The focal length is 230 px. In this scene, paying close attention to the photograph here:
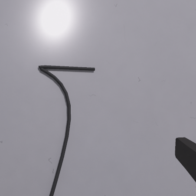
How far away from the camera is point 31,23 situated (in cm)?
23.2

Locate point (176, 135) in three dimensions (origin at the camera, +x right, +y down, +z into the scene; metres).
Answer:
(0.088, 0.043, 0.264)

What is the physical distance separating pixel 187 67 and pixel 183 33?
49 mm

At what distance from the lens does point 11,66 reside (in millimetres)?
213

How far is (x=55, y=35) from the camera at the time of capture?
9.41 inches

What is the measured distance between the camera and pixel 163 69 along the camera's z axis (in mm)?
282

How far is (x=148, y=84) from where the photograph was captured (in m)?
0.268

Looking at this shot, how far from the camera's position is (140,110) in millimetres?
255

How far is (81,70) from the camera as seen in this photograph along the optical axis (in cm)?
24.0

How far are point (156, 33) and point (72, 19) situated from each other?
110mm

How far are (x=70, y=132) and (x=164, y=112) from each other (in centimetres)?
11.4

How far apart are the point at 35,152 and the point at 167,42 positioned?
210 millimetres

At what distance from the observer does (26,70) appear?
217mm

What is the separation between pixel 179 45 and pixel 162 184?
0.174 meters

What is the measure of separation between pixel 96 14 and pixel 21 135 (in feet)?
0.525

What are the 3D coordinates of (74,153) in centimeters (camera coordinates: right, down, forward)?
(-2.2, 5.2, 21.5)

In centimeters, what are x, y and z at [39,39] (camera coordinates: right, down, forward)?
(-5.9, -5.9, 23.1)

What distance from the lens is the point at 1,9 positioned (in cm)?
22.4
